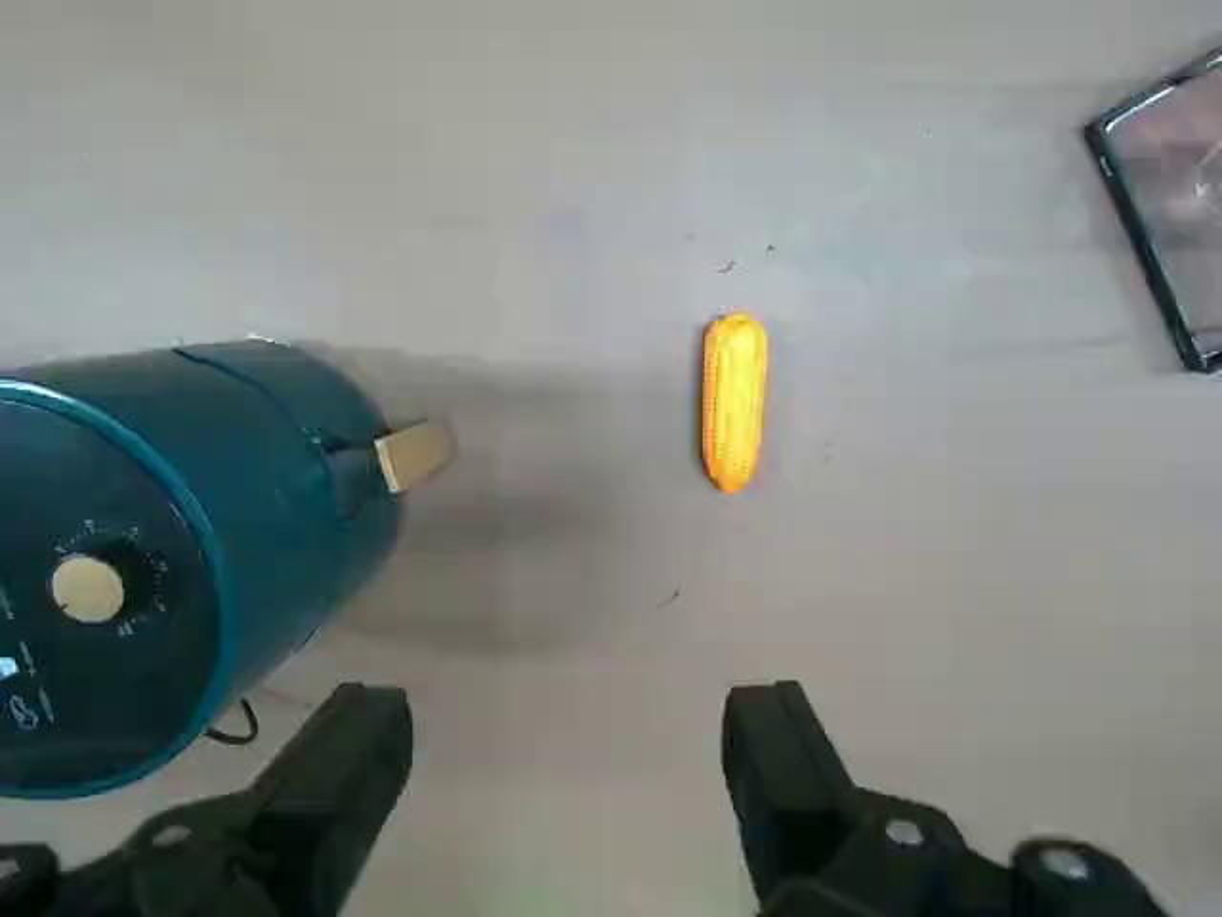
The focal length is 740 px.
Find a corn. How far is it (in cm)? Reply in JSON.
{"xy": [736, 339], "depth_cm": 53.1}
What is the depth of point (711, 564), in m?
0.608
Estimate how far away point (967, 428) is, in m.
0.584
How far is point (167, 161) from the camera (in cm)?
55.0
